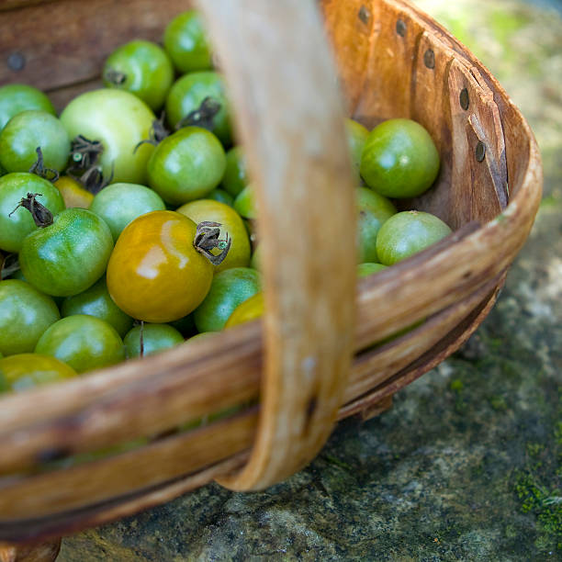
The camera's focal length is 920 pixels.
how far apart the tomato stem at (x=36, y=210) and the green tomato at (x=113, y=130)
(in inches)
approx. 2.7 inches
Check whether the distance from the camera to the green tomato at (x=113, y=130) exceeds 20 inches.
no
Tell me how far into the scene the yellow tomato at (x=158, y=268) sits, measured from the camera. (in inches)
approx. 12.5 inches
